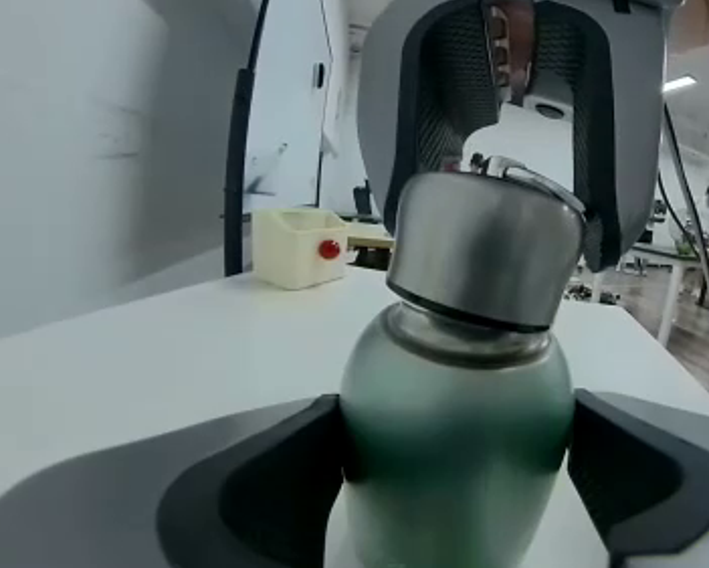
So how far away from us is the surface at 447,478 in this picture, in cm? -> Depth: 7.6 centimeters.
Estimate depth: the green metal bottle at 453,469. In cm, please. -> Roughly 7.5 centimeters from the viewpoint.
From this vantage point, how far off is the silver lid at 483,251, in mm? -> That's 64 millimeters.
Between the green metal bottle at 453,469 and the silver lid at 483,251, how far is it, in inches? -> The distance is about 2.4 inches.
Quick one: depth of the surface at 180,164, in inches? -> The camera is 35.9 inches from the surface at 180,164.
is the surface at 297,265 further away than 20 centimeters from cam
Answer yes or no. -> yes
